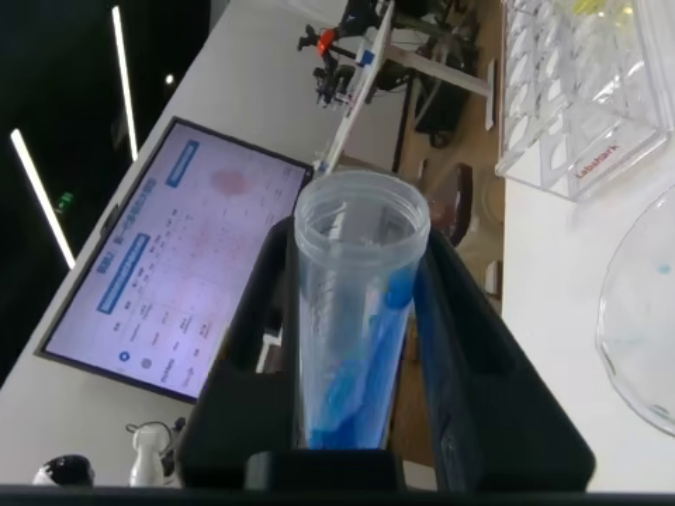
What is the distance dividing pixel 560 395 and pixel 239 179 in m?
3.161

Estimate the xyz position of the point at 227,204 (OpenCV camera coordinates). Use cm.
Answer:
(-78.5, -34.4, 318.1)

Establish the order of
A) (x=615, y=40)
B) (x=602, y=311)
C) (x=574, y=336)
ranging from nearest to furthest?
(x=602, y=311), (x=574, y=336), (x=615, y=40)

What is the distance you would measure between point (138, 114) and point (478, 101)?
419.7 centimetres

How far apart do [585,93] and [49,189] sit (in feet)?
17.382

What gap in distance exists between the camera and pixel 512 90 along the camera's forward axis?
15.09 inches

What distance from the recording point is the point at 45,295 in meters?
5.033

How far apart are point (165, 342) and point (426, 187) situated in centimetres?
201.9

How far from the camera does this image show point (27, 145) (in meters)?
4.113

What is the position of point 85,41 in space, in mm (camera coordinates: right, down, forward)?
(-2474, -2074, 4277)

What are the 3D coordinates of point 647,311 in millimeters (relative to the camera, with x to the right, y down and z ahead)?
(96, 18, 146)

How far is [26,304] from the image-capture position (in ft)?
15.785

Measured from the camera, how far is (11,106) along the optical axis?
381.2cm

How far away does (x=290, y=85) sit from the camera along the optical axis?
4.160 meters

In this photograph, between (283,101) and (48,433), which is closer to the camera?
(48,433)

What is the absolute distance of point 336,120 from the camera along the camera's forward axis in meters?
4.123

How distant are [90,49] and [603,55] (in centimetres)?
518.2

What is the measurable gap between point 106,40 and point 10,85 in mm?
1159

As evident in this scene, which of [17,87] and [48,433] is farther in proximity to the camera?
[17,87]

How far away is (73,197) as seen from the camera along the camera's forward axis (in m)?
4.944

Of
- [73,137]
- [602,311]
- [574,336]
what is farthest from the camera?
[73,137]

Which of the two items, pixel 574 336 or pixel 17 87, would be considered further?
pixel 17 87

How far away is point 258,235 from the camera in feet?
10.347
